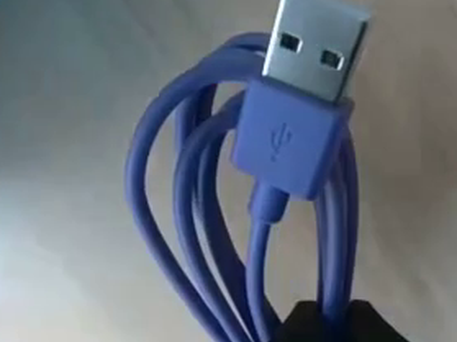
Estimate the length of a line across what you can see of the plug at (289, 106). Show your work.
Real span ≈ 1.6 cm
Edges: (244, 96), (348, 120)
Span in the image = sqrt((348 - 244)^2 + (120 - 96)^2) = 107 px
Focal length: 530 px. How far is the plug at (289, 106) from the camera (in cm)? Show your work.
Depth = focal length * real span / span in the image = 530 * 1.6 / 107 = 7.9 cm
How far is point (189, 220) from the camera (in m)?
0.11
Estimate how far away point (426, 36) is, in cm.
10.1
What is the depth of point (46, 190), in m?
0.13
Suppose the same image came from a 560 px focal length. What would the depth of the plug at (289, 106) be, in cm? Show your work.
Depth = focal length * real span / span in the image = 560 * 1.6 / 107 = 8.4 cm
